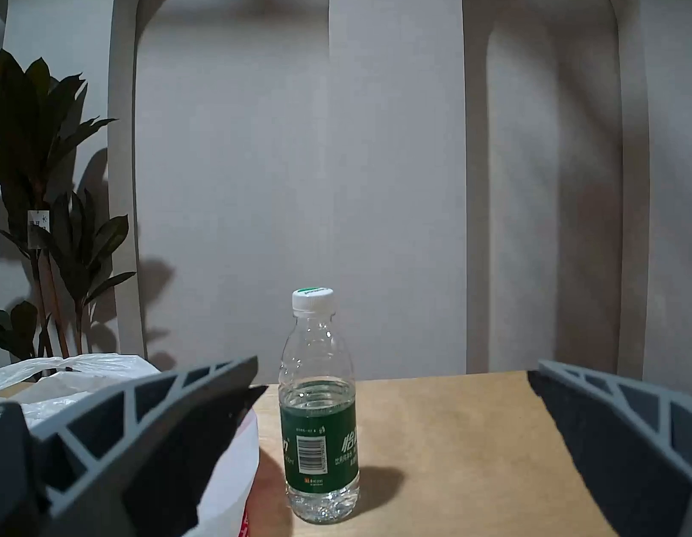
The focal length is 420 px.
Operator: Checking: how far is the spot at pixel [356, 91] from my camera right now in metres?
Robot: 1.47 metres.
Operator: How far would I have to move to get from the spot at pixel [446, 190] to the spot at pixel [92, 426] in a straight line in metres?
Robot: 1.53 metres.
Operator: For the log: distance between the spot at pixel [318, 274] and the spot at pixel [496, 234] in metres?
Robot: 0.78 metres.
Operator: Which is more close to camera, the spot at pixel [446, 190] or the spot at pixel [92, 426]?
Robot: The spot at pixel [92, 426].
